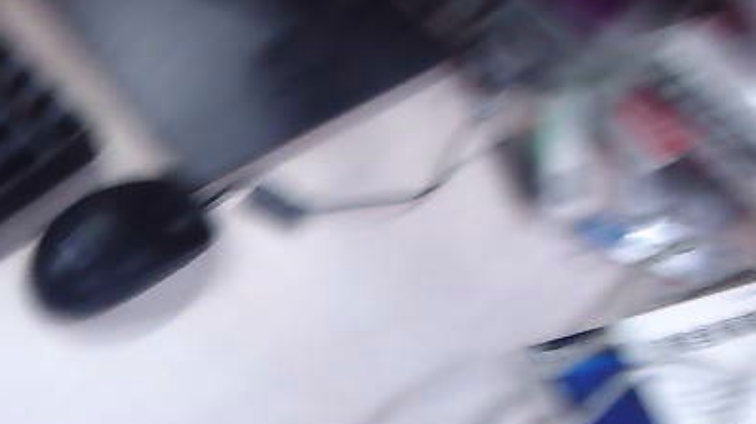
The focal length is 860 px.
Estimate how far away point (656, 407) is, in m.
0.49
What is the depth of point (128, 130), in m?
0.54
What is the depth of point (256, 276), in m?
0.51
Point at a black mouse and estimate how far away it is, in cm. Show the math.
Pixel: (126, 236)
Edges: (35, 283), (196, 203)
Apparent size = √((196 − 35)² + (283 − 203)²) = 180 px
Actual size ≈ 10.0 cm
Depth = focal length × actual size / apparent size = 860 × 10.0 / 180 = 47.8 cm
